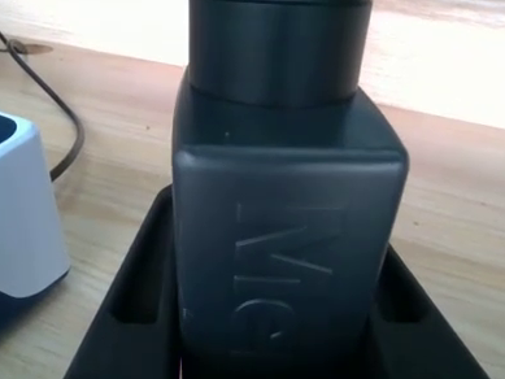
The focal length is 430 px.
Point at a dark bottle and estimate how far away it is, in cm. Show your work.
Position in the image: (292, 160)
Edges: (174, 175), (405, 175)
Size in the image = 405 - 174 = 231 px
True size: about 3.4 cm
Depth = focal length * true size / size in the image = 430 * 3.4 / 231 = 6.3 cm
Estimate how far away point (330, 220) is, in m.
0.07
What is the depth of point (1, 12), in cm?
50.3
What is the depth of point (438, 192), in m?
0.26
